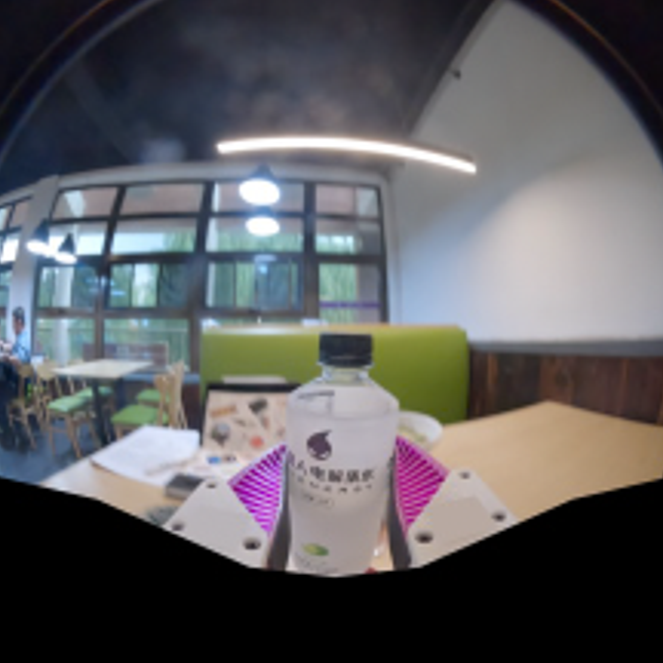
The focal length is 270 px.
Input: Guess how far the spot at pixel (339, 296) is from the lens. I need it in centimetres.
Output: It's roughly 319.6 centimetres from the lens.
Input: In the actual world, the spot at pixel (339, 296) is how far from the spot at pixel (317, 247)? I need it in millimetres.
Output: They're about 655 millimetres apart.
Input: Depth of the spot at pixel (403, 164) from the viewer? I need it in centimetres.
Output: I'd estimate 256.8 centimetres.
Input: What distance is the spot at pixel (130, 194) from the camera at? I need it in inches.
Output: About 92.7 inches from the camera.
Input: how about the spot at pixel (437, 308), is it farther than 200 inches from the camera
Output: No
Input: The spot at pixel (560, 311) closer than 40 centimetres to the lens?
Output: No
